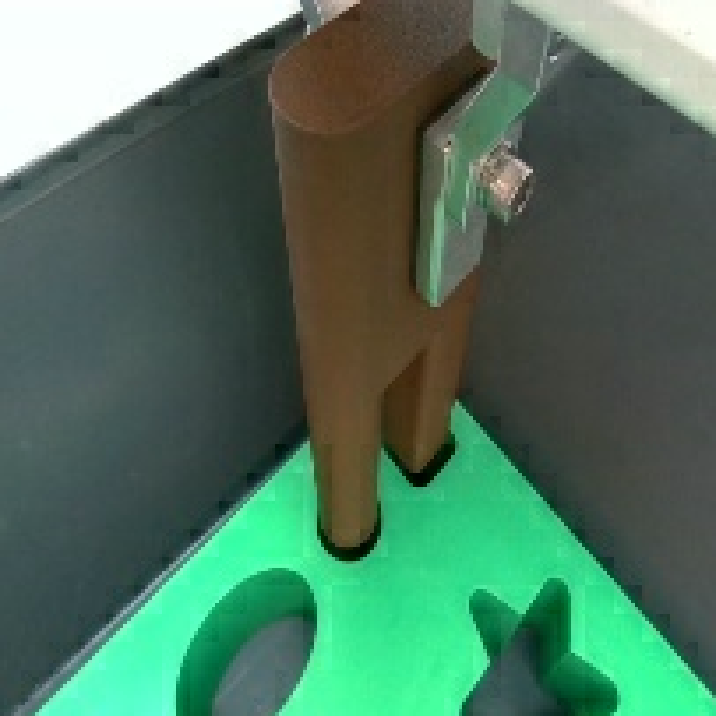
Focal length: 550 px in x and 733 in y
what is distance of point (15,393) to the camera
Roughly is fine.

20 centimeters, roughly.

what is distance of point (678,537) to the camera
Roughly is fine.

23 centimeters, roughly.

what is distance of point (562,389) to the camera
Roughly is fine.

26 centimeters, roughly.

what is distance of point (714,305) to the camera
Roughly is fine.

22 centimeters, roughly.

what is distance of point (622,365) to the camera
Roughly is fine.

24 centimeters, roughly.

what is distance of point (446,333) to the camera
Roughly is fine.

18 centimeters, roughly.

